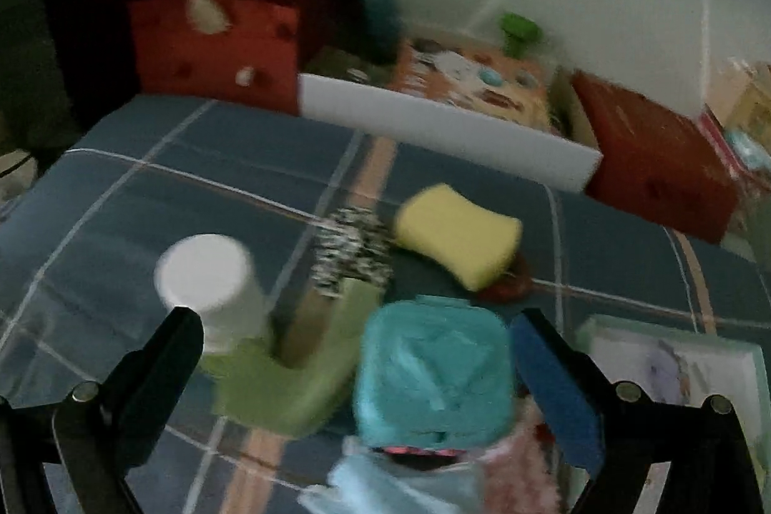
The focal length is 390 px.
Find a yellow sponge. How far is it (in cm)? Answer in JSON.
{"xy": [459, 233], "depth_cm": 30.1}
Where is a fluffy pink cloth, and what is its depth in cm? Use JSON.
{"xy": [512, 512], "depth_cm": 17.0}
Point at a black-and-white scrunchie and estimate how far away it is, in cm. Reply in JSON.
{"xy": [353, 249], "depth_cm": 28.8}
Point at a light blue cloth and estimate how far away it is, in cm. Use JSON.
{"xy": [399, 506], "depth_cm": 14.7}
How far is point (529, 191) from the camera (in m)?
0.407
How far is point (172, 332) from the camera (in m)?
0.088
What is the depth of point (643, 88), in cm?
60.2
